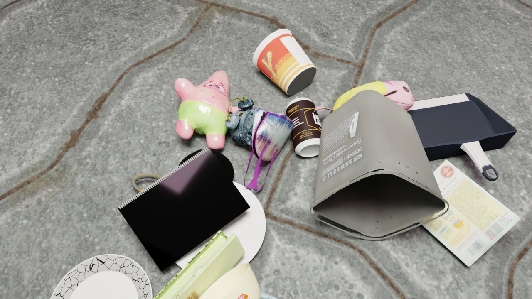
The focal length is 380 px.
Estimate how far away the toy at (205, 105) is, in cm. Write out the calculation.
Edges: (215, 71), (215, 149)
Real span ≈ 18.6 cm
Apparent span = 149 − 71 = 78 px
Depth = focal length × real span / apparent span = 380 × 18.6 / 78 = 90.6 cm
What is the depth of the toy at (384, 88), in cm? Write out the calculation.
Edges: (316, 107), (412, 105)
Real span ≈ 22.2 cm
Apparent span = √((412 − 316)² + (107 − 105)²) = 96 px
Depth = focal length × real span / apparent span = 380 × 22.2 / 96 = 87.9 cm
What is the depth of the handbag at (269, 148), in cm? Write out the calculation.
Edges: (275, 113), (256, 191)
Real span ≈ 17.4 cm
Apparent span = √((275 − 256)² + (191 − 113)²) = 80 px
Depth = focal length × real span / apparent span = 380 × 17.4 / 80 = 82.6 cm
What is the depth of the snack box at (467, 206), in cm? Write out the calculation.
Edges: (434, 170), (505, 234)
Real span ≈ 18.9 cm
Apparent span = √((505 − 434)² + (234 − 170)²) = 96 px
Depth = focal length × real span / apparent span = 380 × 18.9 / 96 = 74.8 cm
